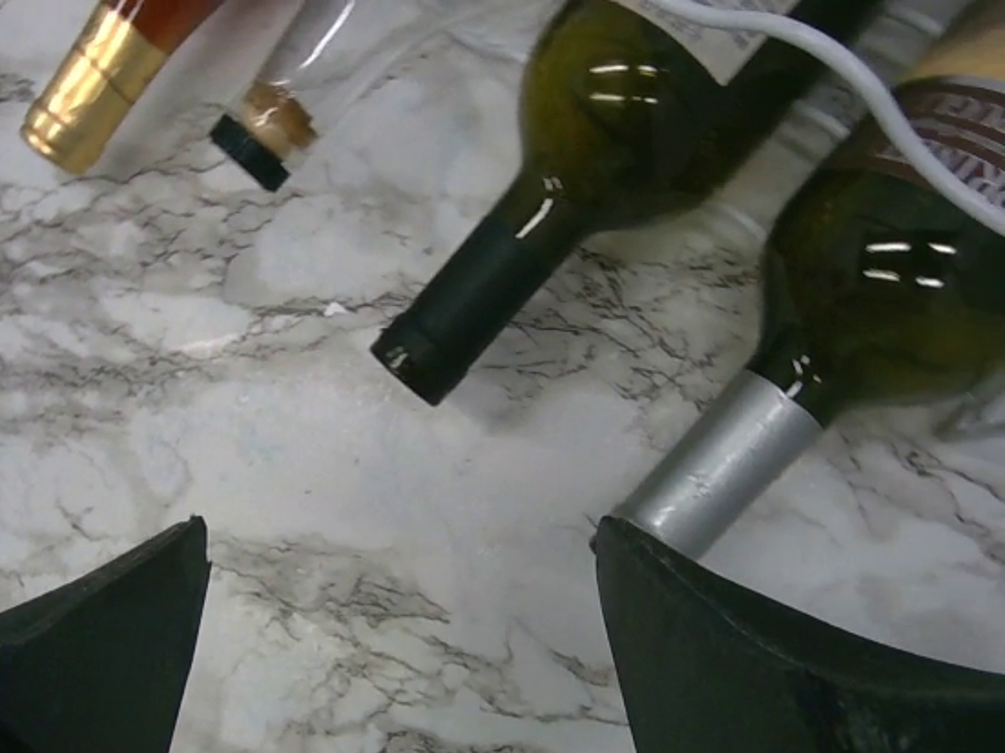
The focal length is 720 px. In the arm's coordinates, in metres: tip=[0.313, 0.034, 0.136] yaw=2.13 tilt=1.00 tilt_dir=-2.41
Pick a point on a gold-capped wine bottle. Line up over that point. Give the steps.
Gold-capped wine bottle: at (126, 41)
Going straight down, the gripper lands at: (498, 528)
Error right in the image ≈ -0.131 m
Error up in the image ≈ 0.187 m
Image right, in the arm's axes = (cos(yaw), sin(yaw)) = (cos(2.13), sin(2.13)) = (-0.531, 0.848)
Image up, in the arm's axes = (-sin(yaw), cos(yaw)) = (-0.848, -0.531)
Move = error right × image right + error up × image up = -0.131 × (-0.531, 0.848) + 0.187 × (-0.848, -0.531) = (-0.089, -0.210) m
New position = tip + move = (0.313, 0.034) + (-0.089, -0.210) = (0.224, -0.176) m
Distance to move = √((-0.089)² + (-0.210)²) = 0.228 m
Lined up already (within 0.02 m)? 0.228 ≥ 0.02, so no
